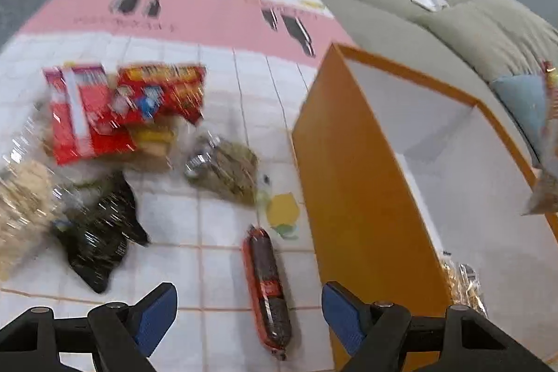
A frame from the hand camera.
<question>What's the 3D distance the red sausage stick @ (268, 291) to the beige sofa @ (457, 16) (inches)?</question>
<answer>Best guess: 44.5 inches.</answer>
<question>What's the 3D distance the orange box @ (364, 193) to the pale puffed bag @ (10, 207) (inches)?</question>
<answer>Best guess: 9.7 inches.</answer>
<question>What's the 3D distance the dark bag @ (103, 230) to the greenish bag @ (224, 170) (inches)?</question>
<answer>Best guess: 4.3 inches.</answer>
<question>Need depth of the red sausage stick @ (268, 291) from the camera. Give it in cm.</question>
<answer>It's 23.0 centimeters away.</answer>
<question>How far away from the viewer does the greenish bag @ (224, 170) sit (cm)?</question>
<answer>The greenish bag @ (224, 170) sits about 28.1 centimeters away.</answer>
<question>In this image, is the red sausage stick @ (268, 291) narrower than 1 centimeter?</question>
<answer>No</answer>
